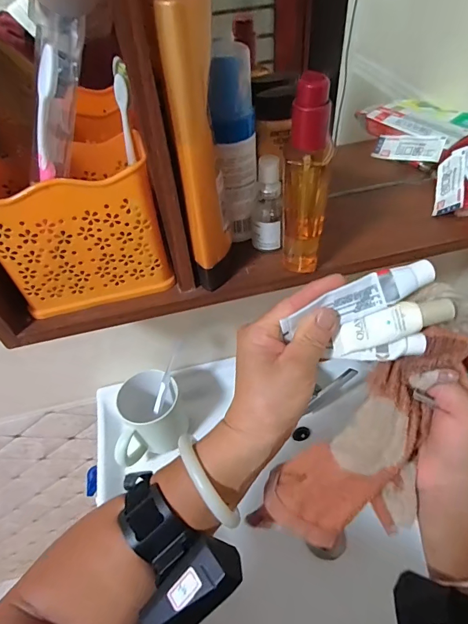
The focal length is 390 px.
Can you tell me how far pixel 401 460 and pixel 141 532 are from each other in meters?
0.188

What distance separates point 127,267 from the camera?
33.7 cm

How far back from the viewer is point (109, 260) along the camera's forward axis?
1.072 feet

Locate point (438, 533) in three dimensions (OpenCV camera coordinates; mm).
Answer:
(148, 161, 276)

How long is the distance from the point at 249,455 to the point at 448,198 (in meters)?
0.341

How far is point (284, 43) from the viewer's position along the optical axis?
161.9 centimetres

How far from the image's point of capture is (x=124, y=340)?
24.64 inches

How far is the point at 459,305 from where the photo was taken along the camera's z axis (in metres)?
0.282

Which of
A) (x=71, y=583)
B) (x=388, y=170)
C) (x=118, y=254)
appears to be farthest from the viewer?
(x=388, y=170)

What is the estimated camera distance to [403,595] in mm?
256

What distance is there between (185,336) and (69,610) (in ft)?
1.485

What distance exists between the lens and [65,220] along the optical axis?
0.288 metres

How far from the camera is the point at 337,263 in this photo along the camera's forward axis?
380 mm

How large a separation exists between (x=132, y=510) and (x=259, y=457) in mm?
95

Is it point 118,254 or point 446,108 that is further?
point 446,108

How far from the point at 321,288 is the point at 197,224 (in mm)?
109

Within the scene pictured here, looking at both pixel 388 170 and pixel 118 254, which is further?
pixel 388 170

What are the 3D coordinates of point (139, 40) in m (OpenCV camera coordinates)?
(-0.052, -0.150, 0.222)

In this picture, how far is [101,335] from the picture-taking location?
60.1 centimetres

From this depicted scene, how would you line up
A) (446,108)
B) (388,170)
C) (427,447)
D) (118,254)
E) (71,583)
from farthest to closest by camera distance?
(446,108)
(388,170)
(118,254)
(427,447)
(71,583)

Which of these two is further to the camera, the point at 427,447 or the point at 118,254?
the point at 118,254

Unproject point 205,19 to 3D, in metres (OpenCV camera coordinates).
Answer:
(-0.016, -0.170, 0.233)

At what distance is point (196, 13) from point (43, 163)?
0.138 m
